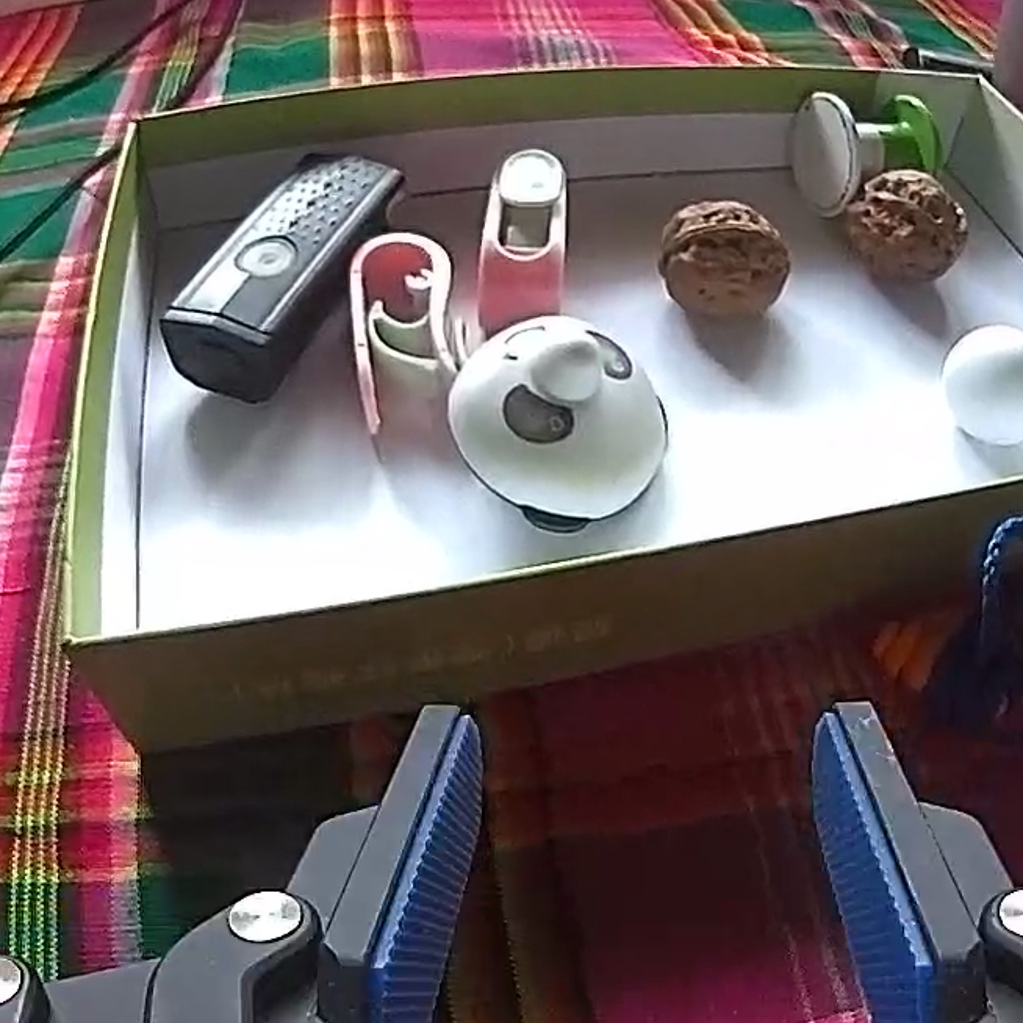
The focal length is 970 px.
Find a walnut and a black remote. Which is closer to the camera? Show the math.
Walnut: at (726, 266), depth: about 20.7 cm
Black remote: at (257, 301), depth: about 17.6 cm
Compare the depths: 17.6 < 20.7
Answer: black remote
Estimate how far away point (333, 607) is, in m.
0.123
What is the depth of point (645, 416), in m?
0.184
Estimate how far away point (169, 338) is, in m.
0.175
